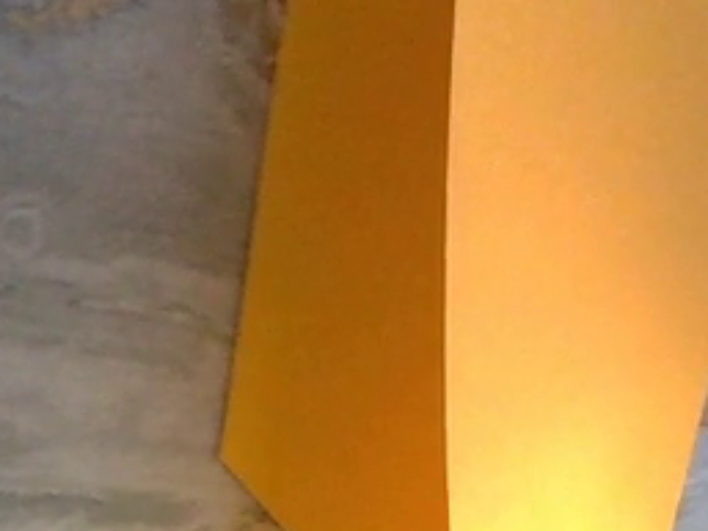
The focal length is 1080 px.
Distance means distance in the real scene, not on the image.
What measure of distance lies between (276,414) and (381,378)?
1.1 centimetres

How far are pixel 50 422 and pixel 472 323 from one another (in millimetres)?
33

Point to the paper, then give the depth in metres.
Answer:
[560, 138], 0.093 metres

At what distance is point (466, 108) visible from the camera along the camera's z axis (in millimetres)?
78

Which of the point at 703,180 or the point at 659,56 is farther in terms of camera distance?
the point at 703,180

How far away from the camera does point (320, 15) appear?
0.081 meters

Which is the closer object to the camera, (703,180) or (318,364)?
(318,364)

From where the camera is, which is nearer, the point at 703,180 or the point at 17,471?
the point at 17,471

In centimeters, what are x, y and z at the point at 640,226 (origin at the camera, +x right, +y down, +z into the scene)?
(3.1, -0.4, 11.4)

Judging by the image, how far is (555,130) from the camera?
0.092 m

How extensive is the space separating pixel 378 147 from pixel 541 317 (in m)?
0.027

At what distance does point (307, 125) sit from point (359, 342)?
1.7cm

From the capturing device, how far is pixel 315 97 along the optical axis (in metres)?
0.082

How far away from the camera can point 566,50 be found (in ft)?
0.296

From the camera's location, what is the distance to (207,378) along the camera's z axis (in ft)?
0.304

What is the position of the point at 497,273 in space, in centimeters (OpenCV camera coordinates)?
(1.2, 0.1, 8.8)

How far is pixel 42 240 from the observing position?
0.253ft

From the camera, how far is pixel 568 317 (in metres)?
0.103
